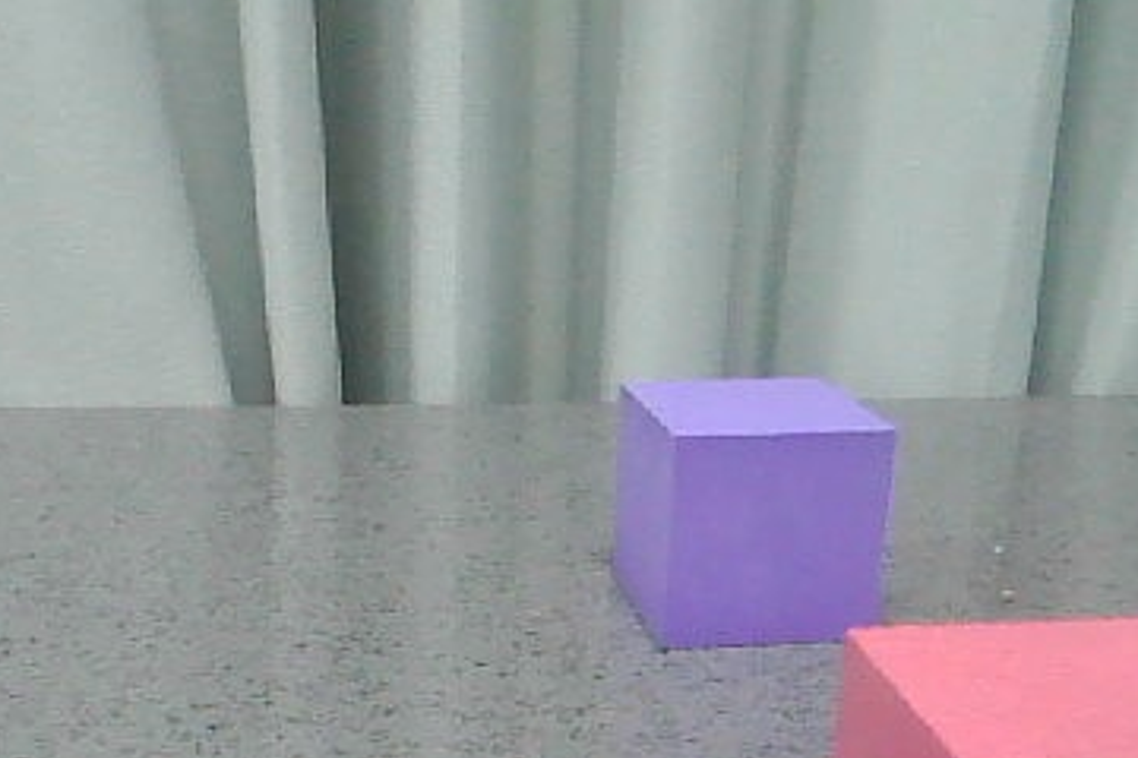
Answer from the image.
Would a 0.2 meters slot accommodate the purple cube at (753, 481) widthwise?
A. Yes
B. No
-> A
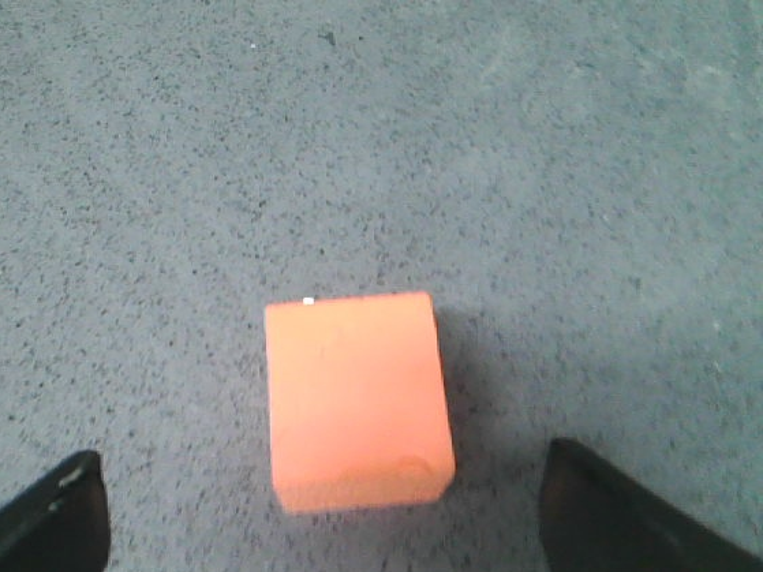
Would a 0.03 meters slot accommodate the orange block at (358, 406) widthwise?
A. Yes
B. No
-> B
